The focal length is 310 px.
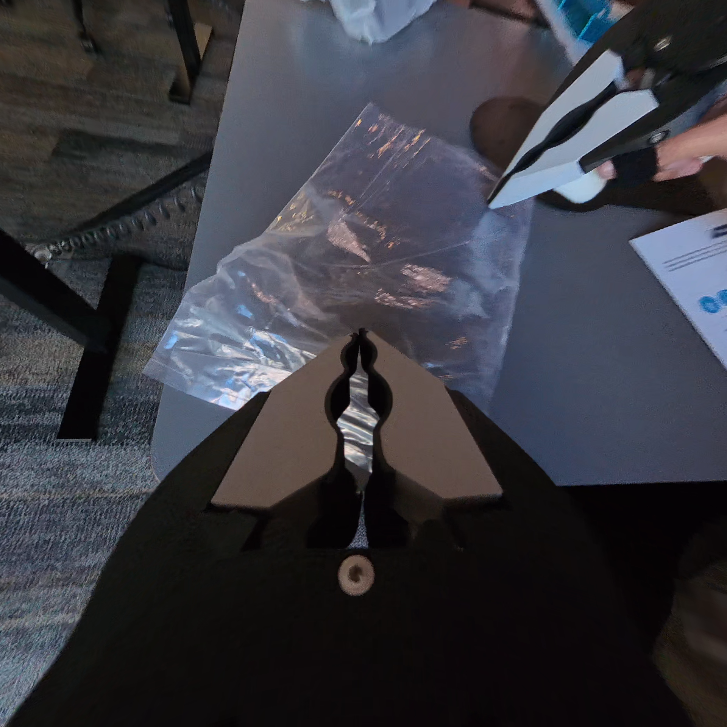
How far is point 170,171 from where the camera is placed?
1135 mm

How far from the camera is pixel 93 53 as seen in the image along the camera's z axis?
4.163 feet

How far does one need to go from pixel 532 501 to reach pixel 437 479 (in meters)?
0.020

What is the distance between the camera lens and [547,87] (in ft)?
1.174

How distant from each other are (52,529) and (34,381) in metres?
0.384

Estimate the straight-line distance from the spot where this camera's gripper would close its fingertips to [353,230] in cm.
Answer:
10.5

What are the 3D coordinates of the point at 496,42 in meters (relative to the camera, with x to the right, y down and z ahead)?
(0.163, -0.393, 0.374)

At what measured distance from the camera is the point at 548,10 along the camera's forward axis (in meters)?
0.435

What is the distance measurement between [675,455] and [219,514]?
0.920ft

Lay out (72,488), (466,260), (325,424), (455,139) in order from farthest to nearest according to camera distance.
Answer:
1. (72,488)
2. (455,139)
3. (466,260)
4. (325,424)

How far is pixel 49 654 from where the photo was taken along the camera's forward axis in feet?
2.091

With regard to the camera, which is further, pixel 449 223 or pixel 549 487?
pixel 449 223

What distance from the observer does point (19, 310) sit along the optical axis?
2.832 feet

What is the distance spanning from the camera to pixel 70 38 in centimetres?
127.7

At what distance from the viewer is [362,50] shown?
1.011 ft

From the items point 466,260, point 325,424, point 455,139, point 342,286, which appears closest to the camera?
point 325,424

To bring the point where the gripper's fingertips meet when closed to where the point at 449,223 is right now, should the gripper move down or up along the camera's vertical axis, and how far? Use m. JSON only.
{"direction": "up", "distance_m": 0.097}

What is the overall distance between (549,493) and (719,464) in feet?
0.826

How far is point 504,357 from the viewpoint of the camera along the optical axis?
0.677 feet

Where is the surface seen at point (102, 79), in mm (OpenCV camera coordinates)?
(-1052, -1145, 1229)

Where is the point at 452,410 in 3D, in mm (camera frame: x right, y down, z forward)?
(26, 14, 89)

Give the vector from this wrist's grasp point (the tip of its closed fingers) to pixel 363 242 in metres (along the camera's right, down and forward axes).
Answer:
(0.000, -0.072, 0.065)

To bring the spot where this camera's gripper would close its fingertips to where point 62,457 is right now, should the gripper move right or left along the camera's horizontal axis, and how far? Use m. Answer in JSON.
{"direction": "left", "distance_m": 0.751}

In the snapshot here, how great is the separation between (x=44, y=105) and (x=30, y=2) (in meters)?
0.660

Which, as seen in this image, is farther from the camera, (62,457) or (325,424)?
(62,457)

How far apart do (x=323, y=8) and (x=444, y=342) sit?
0.392 meters
